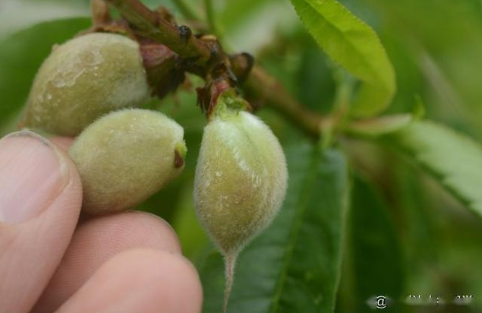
The green unripe peach seen at (x=238, y=179) sits 19 centimeters from the camera.
Looking through the camera, the spot at (x=126, y=75) is about 20 centimeters away.
Looking through the camera, the spot at (x=52, y=186) is about 18 centimeters away.
The depth at the spot at (x=348, y=35) is 21 centimeters.
Between the green unripe peach seen at (x=238, y=179) and the spot at (x=52, y=171), the distance is 3 centimeters.
The spot at (x=52, y=171) lies at roughly 19 centimeters from the camera.
Measured point to point, the spot at (x=52, y=186) and the spot at (x=348, y=35) are 7 centimeters apart.
